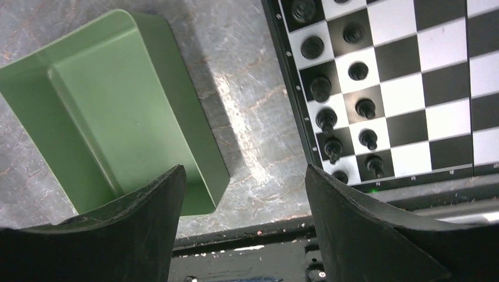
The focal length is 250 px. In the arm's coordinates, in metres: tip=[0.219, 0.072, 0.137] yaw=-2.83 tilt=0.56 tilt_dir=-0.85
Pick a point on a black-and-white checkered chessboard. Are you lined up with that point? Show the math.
Black-and-white checkered chessboard: at (426, 48)
Spot straight below the gripper: (275, 114)
Error right in the picture ≈ 0.121 m
Error up in the picture ≈ 0.067 m
Picture right, in the arm's axes = (cos(yaw), sin(yaw)) = (cos(-2.83), sin(-2.83)) = (-0.952, -0.307)
Picture up, in the arm's axes = (-sin(yaw), cos(yaw)) = (0.307, -0.952)
Move = error right × picture right + error up × picture up = 0.121 × (-0.952, -0.307) + 0.067 × (0.307, -0.952) = (-0.095, -0.101) m
Goal = tip + move = (0.219, 0.072) + (-0.095, -0.101) = (0.124, -0.029) m
Length of the move = √((-0.095)² + (-0.101)²) = 0.139 m
Lined up (within 0.02 m)? 0.139 ≥ 0.02, so no
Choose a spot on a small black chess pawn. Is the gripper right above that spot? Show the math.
Small black chess pawn: at (373, 161)
Spot straight below the gripper: (275, 114)
Error right in the picture ≈ 0.098 m
Error up in the picture ≈ -0.035 m
Picture right, in the arm's axes = (cos(yaw), sin(yaw)) = (cos(-2.83), sin(-2.83)) = (-0.952, -0.307)
Picture up, in the arm's axes = (-sin(yaw), cos(yaw)) = (0.307, -0.952)
Move = error right × picture right + error up × picture up = 0.098 × (-0.952, -0.307) + (-0.035) × (0.307, -0.952) = (-0.104, 0.003) m
Goal = tip + move = (0.219, 0.072) + (-0.104, 0.003) = (0.115, 0.075) m
Length of the move = √((-0.104)² + 0.003²) = 0.104 m
Lined up (within 0.02 m)? 0.104 ≥ 0.02, so no
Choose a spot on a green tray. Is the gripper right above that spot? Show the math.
Green tray: at (99, 92)
Spot straight below the gripper: (275, 114)
Error right in the picture ≈ -0.211 m
Error up in the picture ≈ 0.017 m
Picture right, in the arm's axes = (cos(yaw), sin(yaw)) = (cos(-2.83), sin(-2.83)) = (-0.952, -0.307)
Picture up, in the arm's axes = (-sin(yaw), cos(yaw)) = (0.307, -0.952)
Move = error right × picture right + error up × picture up = -0.211 × (-0.952, -0.307) + 0.017 × (0.307, -0.952) = (0.206, 0.049) m
Goal = tip + move = (0.219, 0.072) + (0.206, 0.049) = (0.425, 0.121) m
Length of the move = √(0.206² + 0.049²) = 0.212 m
Lined up (within 0.02 m)? 0.212 ≥ 0.02, so no
